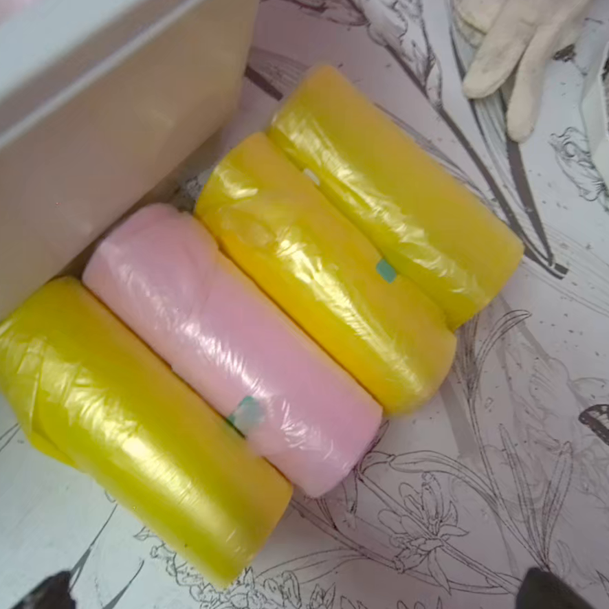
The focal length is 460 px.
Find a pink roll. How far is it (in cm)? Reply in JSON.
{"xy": [159, 272], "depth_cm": 18.5}
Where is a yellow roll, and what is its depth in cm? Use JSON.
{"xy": [104, 407], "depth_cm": 17.1}
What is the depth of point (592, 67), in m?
0.310
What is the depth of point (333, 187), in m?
0.213
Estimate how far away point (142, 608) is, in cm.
20.0
